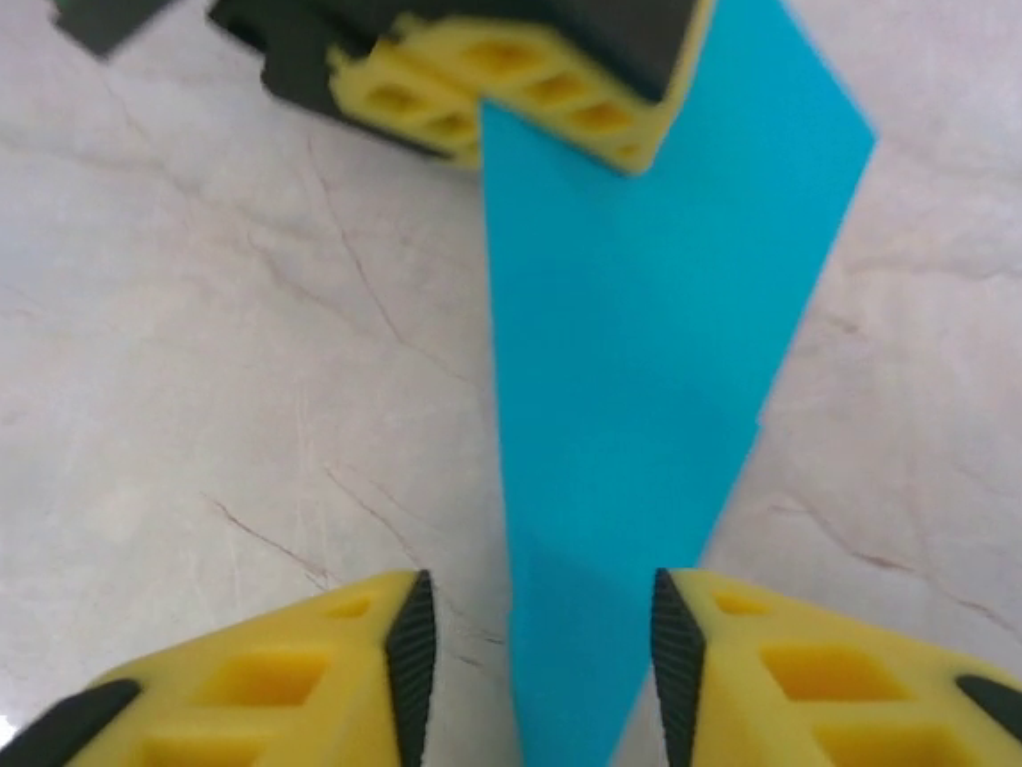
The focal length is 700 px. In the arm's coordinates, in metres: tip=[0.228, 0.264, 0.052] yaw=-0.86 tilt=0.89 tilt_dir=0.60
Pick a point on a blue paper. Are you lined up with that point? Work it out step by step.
Blue paper: pixel (650, 294)
Going straight down, the gripper lands at: (515, 621)
Error right in the picture: about 0.026 m
Error up in the picture: about 0.062 m
Picture right, in the arm's axes = (cos(yaw), sin(yaw)) = (cos(-0.86), sin(-0.86)) = (0.652, -0.758)
Picture up, in the arm's axes = (-sin(yaw), cos(yaw)) = (0.758, 0.652)
Move = error right * picture right + error up * picture up = 0.026 * (0.652, -0.758) + 0.062 * (0.758, 0.652) = (0.064, 0.021) m
Target = tip + move = (0.228, 0.264) + (0.064, 0.021) = (0.292, 0.285) m
Distance to move = sqrt(0.064^2 + 0.021^2) = 0.067 m
Lined up (within 0.02 m)? 0.067 >= 0.02, so no
